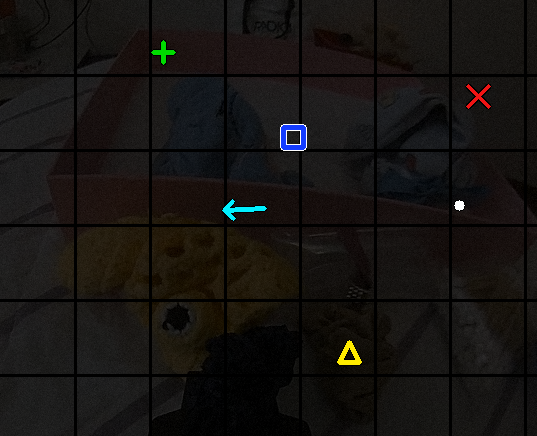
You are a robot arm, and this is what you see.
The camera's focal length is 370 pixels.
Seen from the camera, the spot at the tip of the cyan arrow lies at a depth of 16.0 centimetres.
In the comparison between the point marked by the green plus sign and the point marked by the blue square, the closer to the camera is the point marked by the blue square.
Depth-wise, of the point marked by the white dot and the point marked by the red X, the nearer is the point marked by the white dot.
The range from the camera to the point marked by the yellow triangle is 13.6 centimetres.
